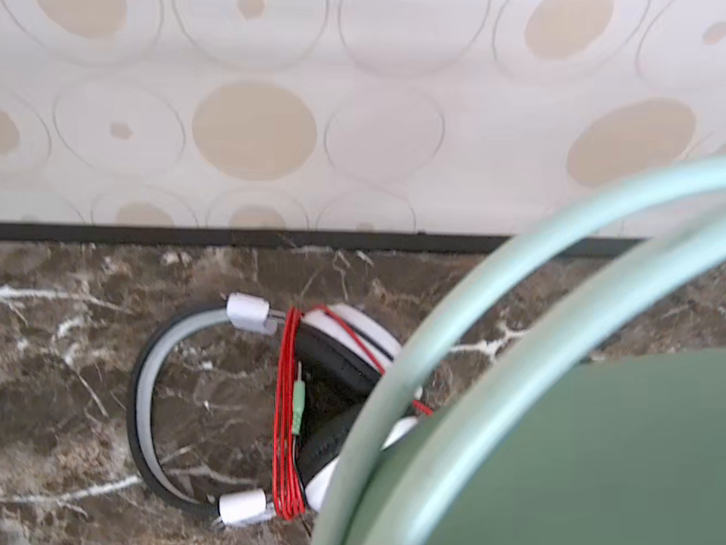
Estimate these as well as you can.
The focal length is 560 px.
Input: Estimate how far from the lens point (x=454, y=226) is.
a) 112.7 cm
b) 60.1 cm
Output: b
Input: For this image, determine the depth of point (x=658, y=52).
a) 23.9 cm
b) 6.8 cm
c) 12.8 cm
d) 44.8 cm
Output: d
Input: Point (x=658, y=52) to point (x=663, y=268), how far?
a) 10.5 cm
b) 44.3 cm
c) 17.0 cm
d) 27.4 cm
Output: b
Input: what is distance of point (x=176, y=532) to the camera
a) 140.1 cm
b) 75.3 cm
c) 40.5 cm
Output: c
Input: Which is nearest the camera out of point (x=663, y=268) and point (x=111, y=484)?
a) point (x=663, y=268)
b) point (x=111, y=484)
Output: a
Input: What's the camera's distance to point (x=710, y=45)?
a) 44.6 cm
b) 82.9 cm
Output: a
